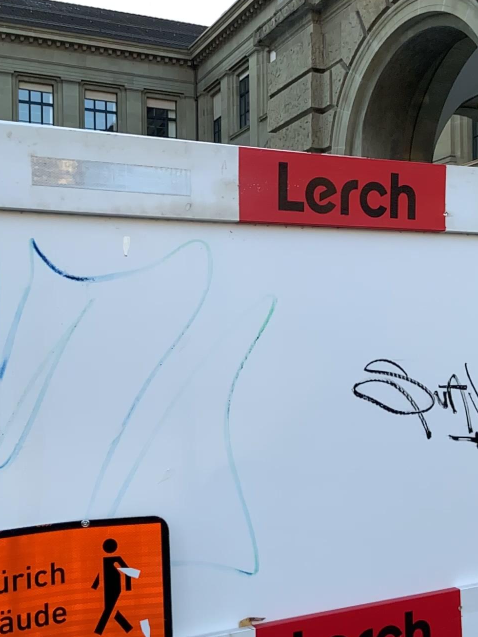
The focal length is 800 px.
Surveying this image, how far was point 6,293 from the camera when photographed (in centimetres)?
141

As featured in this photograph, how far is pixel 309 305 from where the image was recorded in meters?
1.68

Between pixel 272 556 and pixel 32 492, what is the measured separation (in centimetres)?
50

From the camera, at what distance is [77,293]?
146 cm

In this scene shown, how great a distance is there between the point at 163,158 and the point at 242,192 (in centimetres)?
18

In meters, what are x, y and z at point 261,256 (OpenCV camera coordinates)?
(0.04, -0.13, 1.62)

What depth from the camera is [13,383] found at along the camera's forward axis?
142 cm

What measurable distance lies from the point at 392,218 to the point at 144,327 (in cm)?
61

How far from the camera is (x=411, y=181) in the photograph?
1753 mm

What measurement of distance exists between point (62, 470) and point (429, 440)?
828 millimetres

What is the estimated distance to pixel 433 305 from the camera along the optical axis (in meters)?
1.82

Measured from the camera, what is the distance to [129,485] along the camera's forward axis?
1473 mm

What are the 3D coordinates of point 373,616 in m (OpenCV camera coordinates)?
(0.28, 0.63, 1.68)

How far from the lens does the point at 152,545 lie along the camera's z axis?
4.75ft

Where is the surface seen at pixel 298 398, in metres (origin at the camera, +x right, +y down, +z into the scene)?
(0.12, 0.17, 1.66)

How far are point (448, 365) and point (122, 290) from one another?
0.79 meters

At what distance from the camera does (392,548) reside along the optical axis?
5.70 ft
